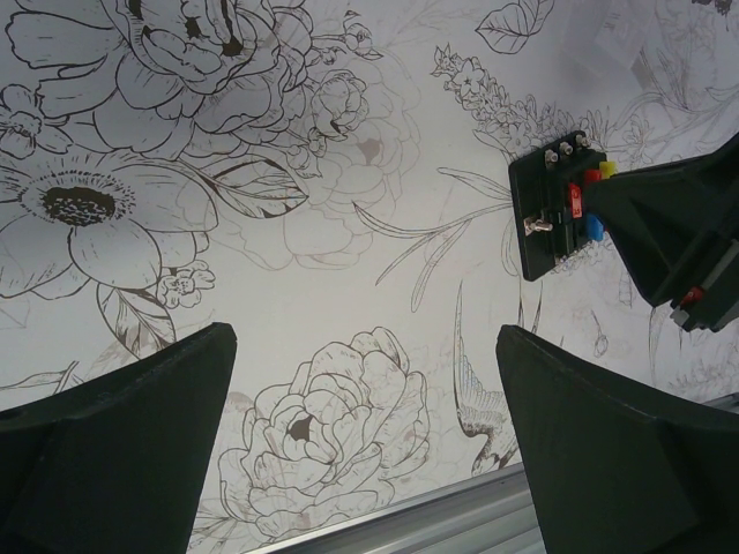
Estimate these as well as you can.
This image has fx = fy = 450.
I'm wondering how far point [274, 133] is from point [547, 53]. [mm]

182 millimeters

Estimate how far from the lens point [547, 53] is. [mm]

272 millimeters

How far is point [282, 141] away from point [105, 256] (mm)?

88 millimeters

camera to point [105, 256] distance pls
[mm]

178 millimeters

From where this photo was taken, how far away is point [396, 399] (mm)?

281 millimeters

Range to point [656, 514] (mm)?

67 millimeters

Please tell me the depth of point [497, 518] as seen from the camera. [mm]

378 millimeters

